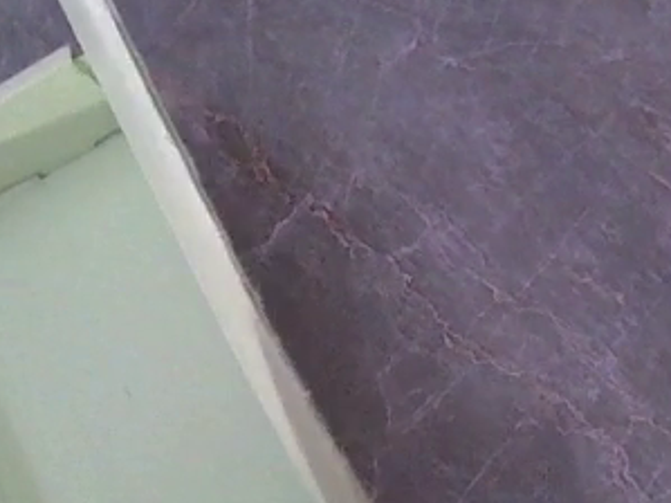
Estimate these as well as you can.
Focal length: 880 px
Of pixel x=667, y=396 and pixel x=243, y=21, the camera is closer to pixel x=667, y=396.
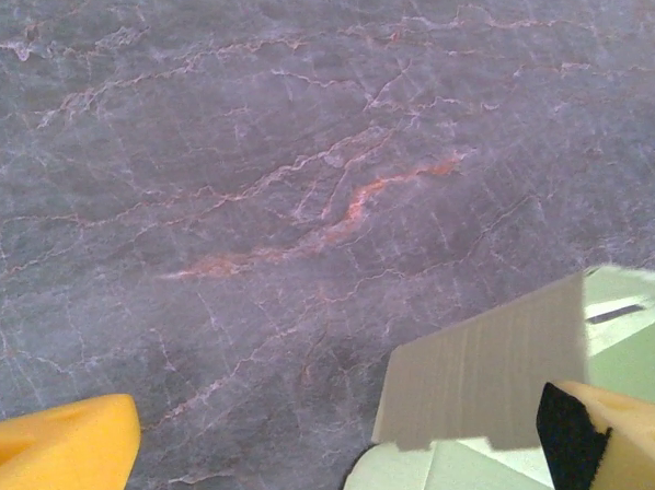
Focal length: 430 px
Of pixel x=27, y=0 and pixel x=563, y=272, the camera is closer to pixel x=27, y=0.
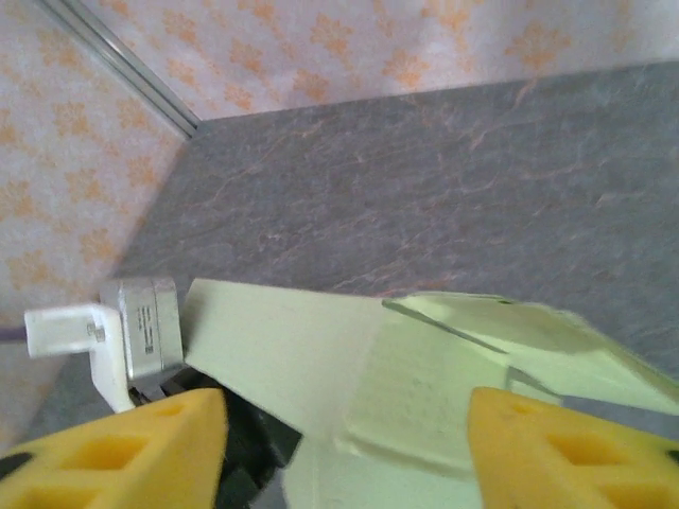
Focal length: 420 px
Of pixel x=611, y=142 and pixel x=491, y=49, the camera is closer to pixel x=611, y=142.
